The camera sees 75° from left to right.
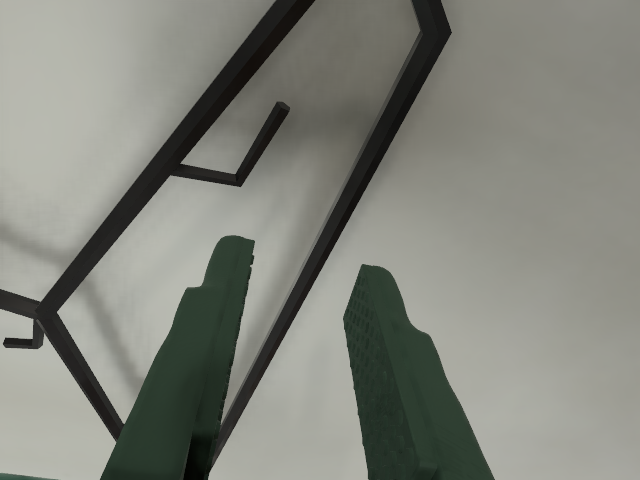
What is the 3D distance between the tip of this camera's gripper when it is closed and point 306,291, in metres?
0.055

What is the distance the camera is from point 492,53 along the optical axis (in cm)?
17.1

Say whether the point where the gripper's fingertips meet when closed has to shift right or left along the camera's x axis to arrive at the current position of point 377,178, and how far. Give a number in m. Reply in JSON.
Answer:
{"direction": "right", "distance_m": 0.035}

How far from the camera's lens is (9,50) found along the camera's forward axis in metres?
0.174

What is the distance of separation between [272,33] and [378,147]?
0.051 meters

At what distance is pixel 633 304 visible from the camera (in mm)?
264

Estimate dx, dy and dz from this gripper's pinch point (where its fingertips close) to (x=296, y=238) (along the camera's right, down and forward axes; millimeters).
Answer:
(-7, -8, 89)

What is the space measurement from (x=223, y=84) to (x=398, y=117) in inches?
2.33

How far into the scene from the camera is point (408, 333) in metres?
0.102

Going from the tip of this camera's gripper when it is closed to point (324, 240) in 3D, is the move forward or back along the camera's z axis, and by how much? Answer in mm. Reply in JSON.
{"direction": "forward", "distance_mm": 32}

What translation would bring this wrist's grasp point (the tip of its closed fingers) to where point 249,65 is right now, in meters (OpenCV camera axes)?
(-0.016, -0.063, -0.013)

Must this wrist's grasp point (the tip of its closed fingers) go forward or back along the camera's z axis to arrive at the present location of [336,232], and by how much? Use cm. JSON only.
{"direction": "forward", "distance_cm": 2.9}

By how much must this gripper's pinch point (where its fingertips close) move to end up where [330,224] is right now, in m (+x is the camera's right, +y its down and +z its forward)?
(0.011, -0.014, 0.028)

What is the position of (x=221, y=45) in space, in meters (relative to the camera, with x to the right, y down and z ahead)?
(-0.040, -0.079, 0.171)

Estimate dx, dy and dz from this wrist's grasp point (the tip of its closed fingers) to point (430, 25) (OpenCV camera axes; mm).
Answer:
(39, -71, -21)

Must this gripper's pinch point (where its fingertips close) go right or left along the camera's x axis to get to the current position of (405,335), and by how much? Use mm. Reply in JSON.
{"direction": "right", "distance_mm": 27}

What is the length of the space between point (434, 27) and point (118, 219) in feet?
0.449

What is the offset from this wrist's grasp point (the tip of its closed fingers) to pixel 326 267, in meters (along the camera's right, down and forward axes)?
(0.010, 0.009, 0.102)

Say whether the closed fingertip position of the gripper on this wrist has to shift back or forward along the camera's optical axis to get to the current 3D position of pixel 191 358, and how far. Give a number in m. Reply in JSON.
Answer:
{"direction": "back", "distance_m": 0.070}

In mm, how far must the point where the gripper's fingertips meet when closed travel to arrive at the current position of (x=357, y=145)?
78
